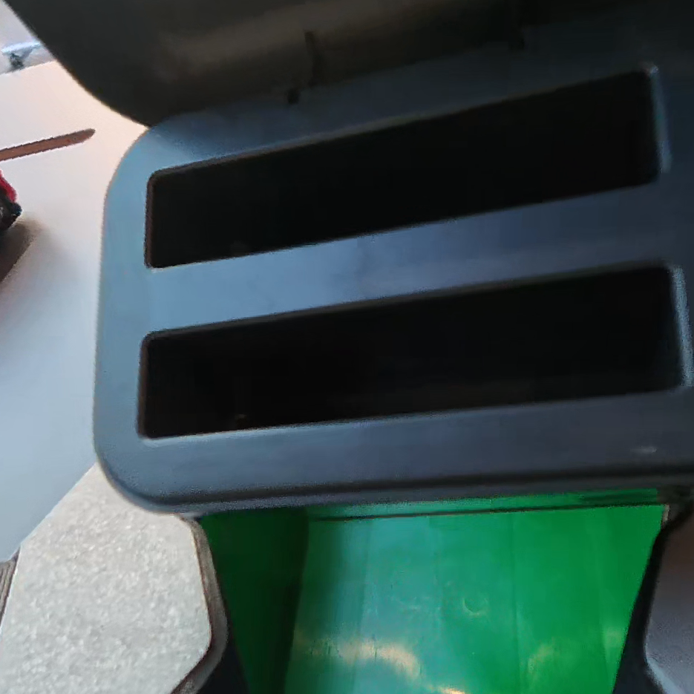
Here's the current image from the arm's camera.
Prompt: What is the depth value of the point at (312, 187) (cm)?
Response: ~7.8 cm

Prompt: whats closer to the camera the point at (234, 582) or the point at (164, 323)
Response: the point at (164, 323)

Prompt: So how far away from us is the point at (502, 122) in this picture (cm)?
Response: ~6.8 cm

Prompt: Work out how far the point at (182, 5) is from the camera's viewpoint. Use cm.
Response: ~7.1 cm

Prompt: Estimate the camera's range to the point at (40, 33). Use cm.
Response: ~7.5 cm

